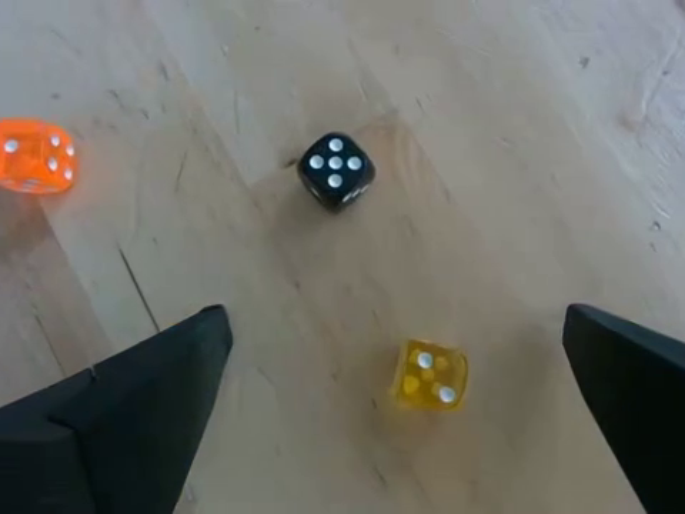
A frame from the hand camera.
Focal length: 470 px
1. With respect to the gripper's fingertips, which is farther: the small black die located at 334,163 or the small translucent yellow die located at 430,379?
The small black die
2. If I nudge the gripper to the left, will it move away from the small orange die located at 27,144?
Nope
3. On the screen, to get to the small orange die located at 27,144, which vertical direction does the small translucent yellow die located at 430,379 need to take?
Up
